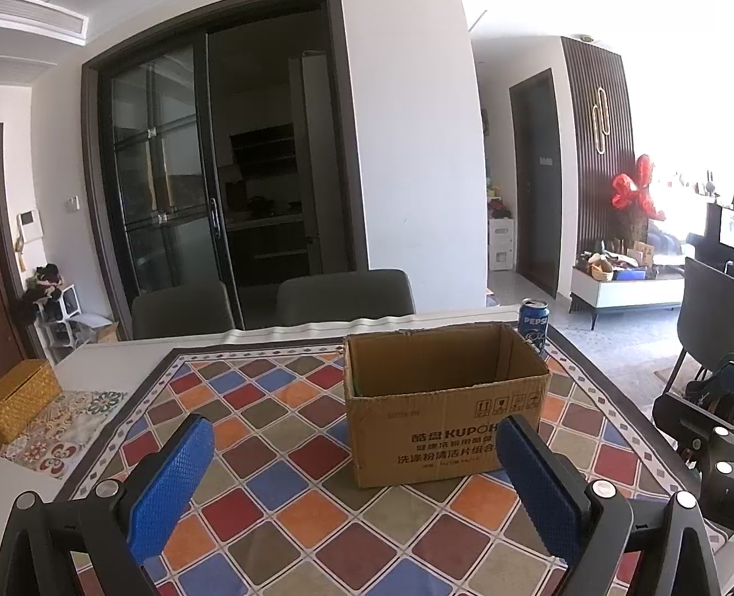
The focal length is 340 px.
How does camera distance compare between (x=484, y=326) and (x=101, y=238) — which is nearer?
(x=484, y=326)

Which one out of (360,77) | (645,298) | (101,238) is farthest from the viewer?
(645,298)

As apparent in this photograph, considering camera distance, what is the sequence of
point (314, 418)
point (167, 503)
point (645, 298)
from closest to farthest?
point (167, 503), point (314, 418), point (645, 298)

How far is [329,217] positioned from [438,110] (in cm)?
77.6

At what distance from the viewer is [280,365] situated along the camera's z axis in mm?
709

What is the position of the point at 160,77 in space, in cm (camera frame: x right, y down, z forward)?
(-112.1, -126.0, 135.1)

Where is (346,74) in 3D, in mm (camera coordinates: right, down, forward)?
(-83, -1022, 1321)

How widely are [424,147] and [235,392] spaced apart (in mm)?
1324

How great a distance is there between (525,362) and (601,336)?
2276mm

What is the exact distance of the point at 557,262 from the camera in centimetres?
278.7

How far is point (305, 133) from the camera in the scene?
163.7 centimetres

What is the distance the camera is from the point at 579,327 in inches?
88.98

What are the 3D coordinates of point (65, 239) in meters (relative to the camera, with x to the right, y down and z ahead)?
(-1.855, -0.407, 1.489)

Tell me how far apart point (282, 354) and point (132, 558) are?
2.394ft

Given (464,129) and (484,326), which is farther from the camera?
(464,129)

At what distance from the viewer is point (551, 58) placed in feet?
6.667

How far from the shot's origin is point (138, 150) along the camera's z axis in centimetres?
149.0

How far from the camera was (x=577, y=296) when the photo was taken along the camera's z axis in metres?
2.378

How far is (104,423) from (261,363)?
0.381 meters

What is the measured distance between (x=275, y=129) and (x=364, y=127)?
2.310 m

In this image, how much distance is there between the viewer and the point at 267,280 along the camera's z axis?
3.557 meters

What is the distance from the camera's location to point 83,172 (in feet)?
4.538

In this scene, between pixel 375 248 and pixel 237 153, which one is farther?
pixel 237 153
